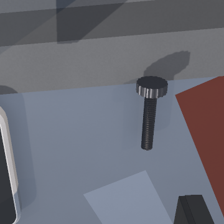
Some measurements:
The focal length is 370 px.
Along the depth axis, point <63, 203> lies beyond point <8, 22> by 0.05 metres.
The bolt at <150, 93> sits 0.14 metres from the camera.
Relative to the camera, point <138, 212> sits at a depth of 0.19 metres.
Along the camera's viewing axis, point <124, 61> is 0.14 metres out.
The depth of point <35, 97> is 0.15 metres.
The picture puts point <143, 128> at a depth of 0.15 metres.
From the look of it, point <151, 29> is 0.14 metres from the camera.
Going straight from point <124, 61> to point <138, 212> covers 0.08 metres.
